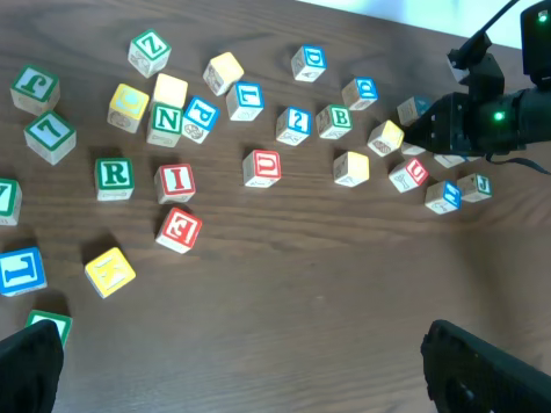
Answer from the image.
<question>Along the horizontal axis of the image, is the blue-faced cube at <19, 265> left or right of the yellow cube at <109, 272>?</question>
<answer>left</answer>
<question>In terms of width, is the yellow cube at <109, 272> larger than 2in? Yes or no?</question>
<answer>No</answer>
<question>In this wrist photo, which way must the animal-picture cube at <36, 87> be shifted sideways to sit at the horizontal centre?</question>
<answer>right</answer>
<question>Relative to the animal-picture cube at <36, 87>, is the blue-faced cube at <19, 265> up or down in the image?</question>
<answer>down</answer>
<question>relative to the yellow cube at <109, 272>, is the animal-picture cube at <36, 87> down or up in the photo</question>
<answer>up</answer>
